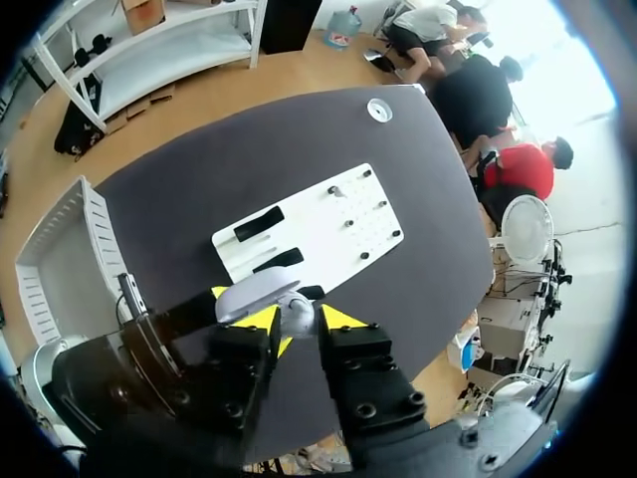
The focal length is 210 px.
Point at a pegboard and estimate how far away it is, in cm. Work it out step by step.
Location: (336, 248)
Edge pixels: (289, 197), (332, 289)
Size in pixels = √((332 - 289)² + (289 - 197)²) = 102 px
Real size ≈ 15.8 cm
Depth = focal length · real size / size in pixels = 210 · 15.8 / 102 = 32.5 cm
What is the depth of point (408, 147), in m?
0.41
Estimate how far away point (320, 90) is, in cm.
123.3
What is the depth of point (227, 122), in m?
0.31
